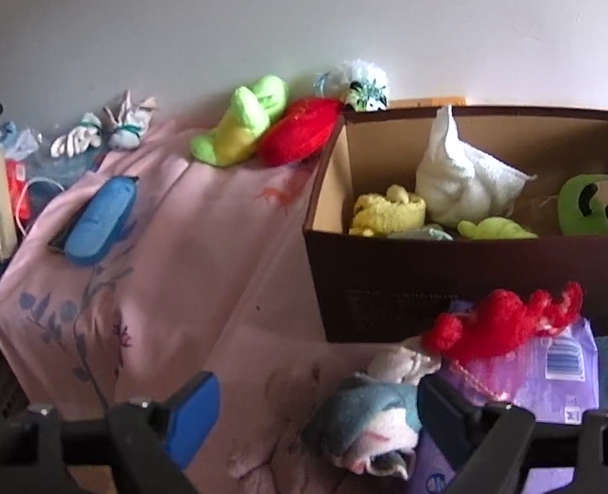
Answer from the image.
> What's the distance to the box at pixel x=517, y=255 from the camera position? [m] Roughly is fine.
About 0.26 m.
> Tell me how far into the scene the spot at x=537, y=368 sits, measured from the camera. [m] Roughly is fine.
Roughly 0.23 m from the viewpoint.
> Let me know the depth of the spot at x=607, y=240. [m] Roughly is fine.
About 0.24 m from the camera.
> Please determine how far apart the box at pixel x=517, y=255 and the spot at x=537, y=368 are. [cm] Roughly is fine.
roughly 7 cm
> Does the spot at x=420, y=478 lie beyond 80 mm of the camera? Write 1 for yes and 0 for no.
1
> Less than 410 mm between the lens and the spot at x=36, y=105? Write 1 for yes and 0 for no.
0
